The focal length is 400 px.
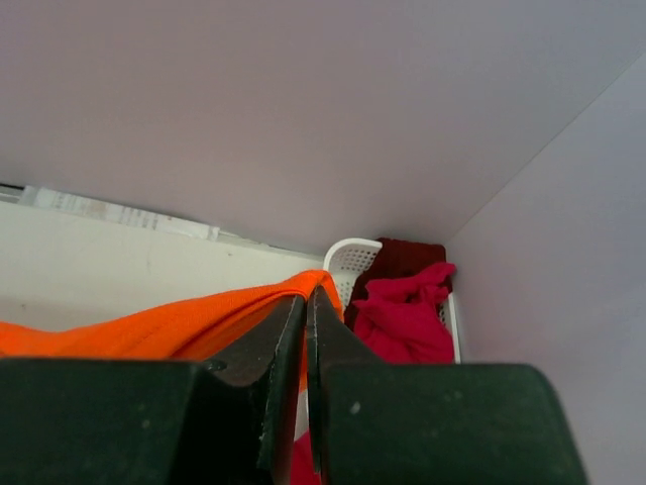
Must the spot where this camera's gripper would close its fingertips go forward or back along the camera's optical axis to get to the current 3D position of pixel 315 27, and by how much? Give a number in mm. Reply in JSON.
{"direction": "forward", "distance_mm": 280}

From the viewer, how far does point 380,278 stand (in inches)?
27.23

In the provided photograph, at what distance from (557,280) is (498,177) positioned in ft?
0.619

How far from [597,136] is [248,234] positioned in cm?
56.0

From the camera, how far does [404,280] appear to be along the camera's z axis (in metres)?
0.653

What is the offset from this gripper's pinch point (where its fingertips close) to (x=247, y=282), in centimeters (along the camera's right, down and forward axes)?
(-12.4, 4.2, 53.3)

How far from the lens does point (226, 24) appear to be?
1.407ft

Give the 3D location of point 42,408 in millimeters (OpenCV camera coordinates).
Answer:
(-22, 13, 31)

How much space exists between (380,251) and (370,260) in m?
0.028

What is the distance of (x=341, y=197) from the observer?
0.656m

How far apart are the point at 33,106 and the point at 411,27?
1.630ft

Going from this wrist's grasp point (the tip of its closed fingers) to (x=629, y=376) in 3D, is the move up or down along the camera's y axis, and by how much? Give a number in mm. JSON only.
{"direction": "down", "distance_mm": 109}

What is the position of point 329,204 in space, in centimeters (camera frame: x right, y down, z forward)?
(1.0, -7.4, 67.1)

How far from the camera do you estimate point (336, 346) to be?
0.087 meters

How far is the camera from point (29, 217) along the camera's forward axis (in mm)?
621

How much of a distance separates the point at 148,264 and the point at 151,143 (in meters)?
0.194

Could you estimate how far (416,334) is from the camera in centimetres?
59.6

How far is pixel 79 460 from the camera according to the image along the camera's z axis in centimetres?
2.8

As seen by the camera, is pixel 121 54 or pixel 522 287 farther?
pixel 522 287

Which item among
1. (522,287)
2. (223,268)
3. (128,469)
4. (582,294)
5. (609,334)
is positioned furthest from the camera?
(223,268)

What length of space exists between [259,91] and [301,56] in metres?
0.072

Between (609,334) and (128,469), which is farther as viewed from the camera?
(609,334)

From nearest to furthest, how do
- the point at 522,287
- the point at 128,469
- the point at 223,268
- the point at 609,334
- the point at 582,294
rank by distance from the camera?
the point at 128,469
the point at 609,334
the point at 582,294
the point at 522,287
the point at 223,268

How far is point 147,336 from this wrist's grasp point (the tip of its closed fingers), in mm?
63

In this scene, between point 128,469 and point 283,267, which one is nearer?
point 128,469

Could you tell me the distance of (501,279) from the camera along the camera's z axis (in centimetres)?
58.9

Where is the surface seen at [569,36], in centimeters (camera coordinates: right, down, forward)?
(26.8, -23.0, 42.5)
